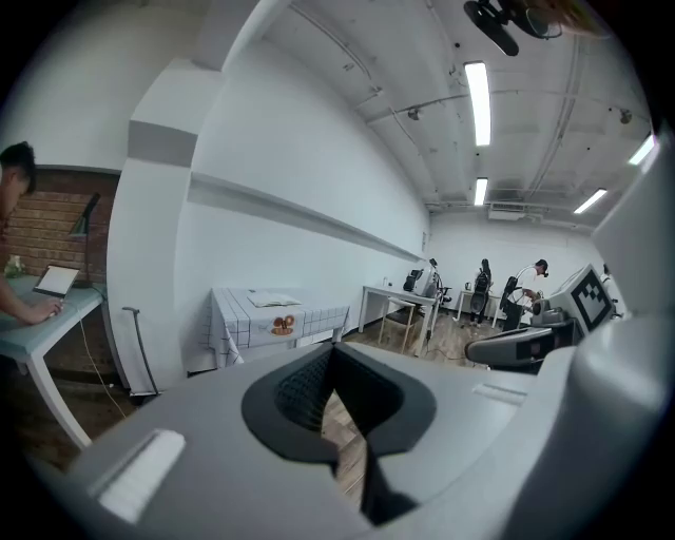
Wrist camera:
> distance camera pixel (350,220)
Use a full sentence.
From the lens, pixel (350,220) is about 1.70 metres away.
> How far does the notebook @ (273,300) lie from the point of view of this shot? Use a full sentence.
The notebook @ (273,300) appears at a camera distance of 0.93 metres.
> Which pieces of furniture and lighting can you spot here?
Tables, a chair, a desk lamp and ceiling lights.
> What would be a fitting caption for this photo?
A wide fisheye view past a grey gripper into a white room where people are busy at work.
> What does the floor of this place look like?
The floor has a wood-plank look.
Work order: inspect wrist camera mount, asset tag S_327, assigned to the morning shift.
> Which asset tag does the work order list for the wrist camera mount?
The work order lists asset tag S_327.
